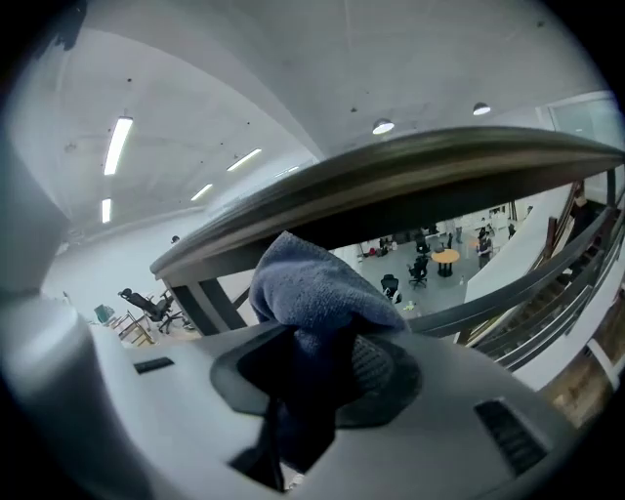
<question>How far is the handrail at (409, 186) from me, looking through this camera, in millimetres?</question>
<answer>The camera is 124 millimetres from the handrail at (409, 186).</answer>
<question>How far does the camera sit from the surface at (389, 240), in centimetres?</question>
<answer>797.7 centimetres.</answer>
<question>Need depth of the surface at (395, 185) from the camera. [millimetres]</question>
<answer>That's 127 millimetres.</answer>
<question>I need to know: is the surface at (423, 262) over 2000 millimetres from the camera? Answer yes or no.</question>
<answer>Yes</answer>
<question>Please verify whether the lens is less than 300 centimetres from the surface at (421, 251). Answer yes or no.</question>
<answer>No</answer>
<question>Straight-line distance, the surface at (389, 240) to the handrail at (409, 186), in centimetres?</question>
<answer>About 897.0 centimetres, straight-line.</answer>
